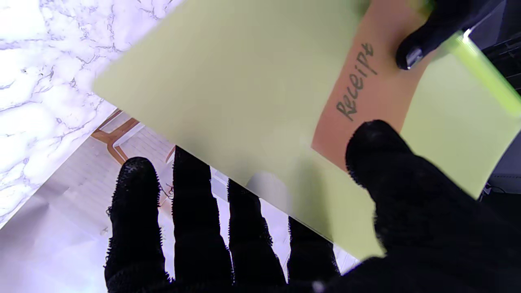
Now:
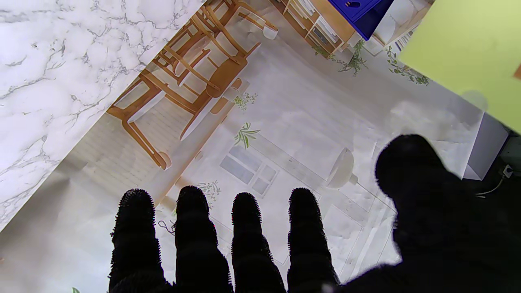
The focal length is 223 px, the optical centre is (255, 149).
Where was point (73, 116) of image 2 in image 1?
[57, 139]
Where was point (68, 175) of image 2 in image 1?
[48, 200]
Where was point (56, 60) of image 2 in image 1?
[44, 85]
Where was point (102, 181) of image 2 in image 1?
[83, 206]
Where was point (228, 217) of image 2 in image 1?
hidden
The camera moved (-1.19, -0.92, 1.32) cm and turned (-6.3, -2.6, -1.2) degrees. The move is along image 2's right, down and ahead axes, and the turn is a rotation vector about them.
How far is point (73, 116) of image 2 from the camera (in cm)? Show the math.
Same point in image 1: (57, 139)
Lens distortion: small
Without the rotation = (57, 139) rotated by (6.3, 2.6, 1.2) degrees = (73, 111)
Disparity in y = 111 - 116 = -5 px, too small to triangulate
Estimated depth ~ 32.8 cm
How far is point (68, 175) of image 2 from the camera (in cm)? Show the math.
Same point in image 1: (48, 200)
Lens distortion: small
Without the rotation = (48, 200) rotated by (6.3, 2.6, 1.2) degrees = (69, 169)
Disparity in y = 169 - 175 = -6 px, too small to triangulate
Estimated depth ~ 45.0 cm
